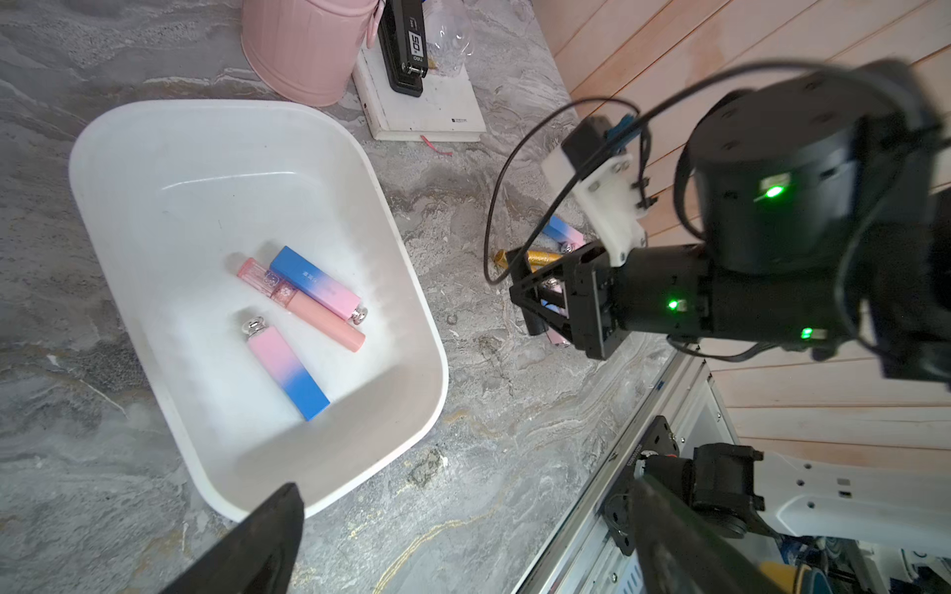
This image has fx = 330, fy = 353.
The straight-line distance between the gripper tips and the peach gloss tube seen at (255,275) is 231 mm.
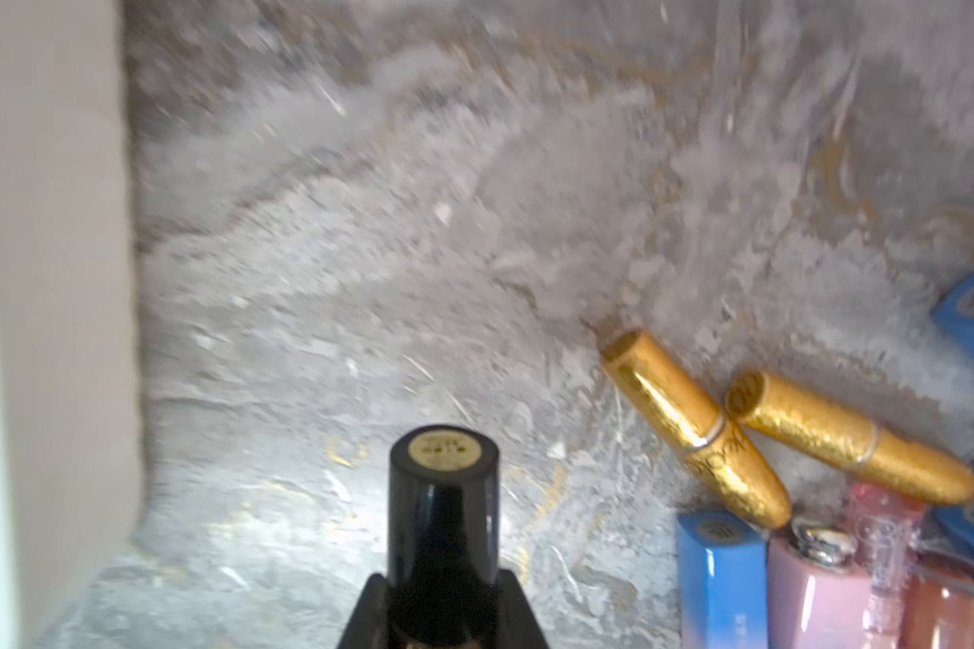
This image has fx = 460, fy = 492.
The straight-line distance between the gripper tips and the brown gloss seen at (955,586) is 169 mm.
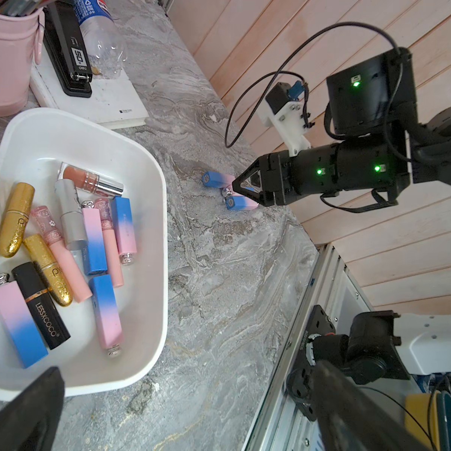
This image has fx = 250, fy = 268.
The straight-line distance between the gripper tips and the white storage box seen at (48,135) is 270 mm.
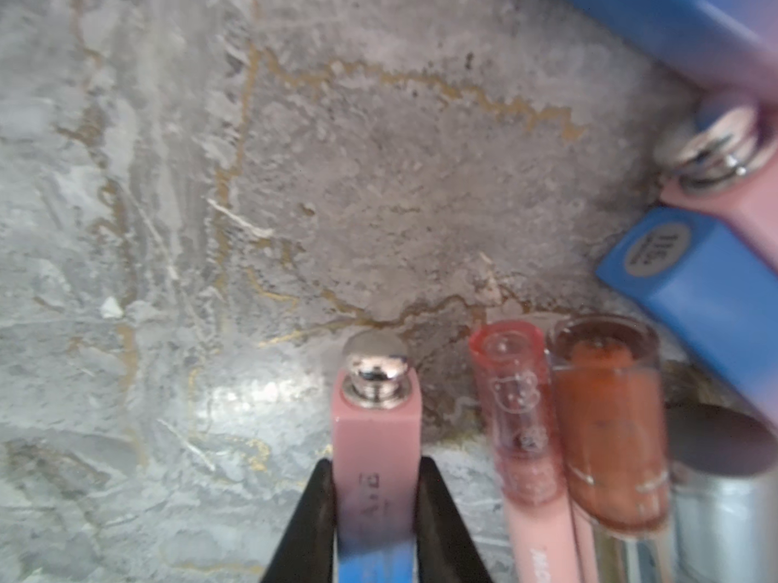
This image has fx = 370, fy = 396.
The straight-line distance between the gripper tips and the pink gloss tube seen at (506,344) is 46 mm.
